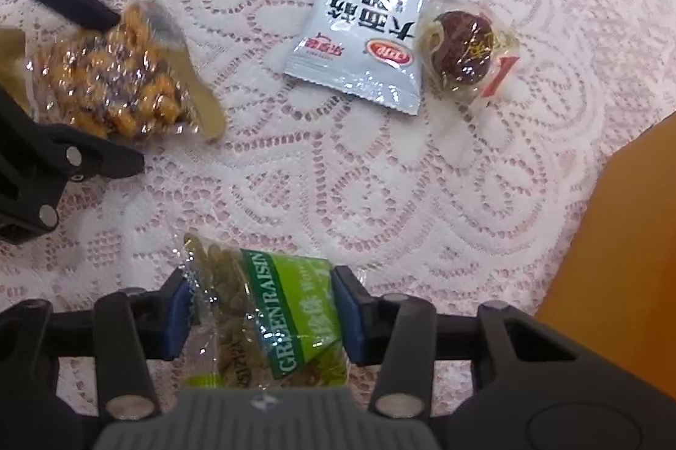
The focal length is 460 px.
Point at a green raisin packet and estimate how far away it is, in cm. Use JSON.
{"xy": [268, 329], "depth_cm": 11.8}
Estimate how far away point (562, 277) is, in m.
0.180
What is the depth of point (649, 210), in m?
0.140
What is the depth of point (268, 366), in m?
0.114
